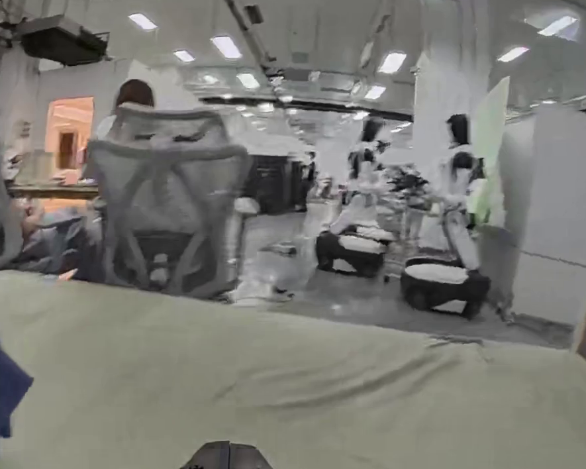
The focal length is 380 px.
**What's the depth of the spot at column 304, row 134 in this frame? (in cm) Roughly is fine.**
769 centimeters

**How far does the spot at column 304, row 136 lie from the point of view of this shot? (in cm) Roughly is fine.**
769 centimeters

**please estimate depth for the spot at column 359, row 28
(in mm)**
7195 millimeters

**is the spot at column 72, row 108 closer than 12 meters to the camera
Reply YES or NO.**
YES

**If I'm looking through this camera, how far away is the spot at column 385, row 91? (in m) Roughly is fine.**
7.37 meters

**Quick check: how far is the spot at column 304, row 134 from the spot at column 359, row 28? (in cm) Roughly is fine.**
259 centimeters

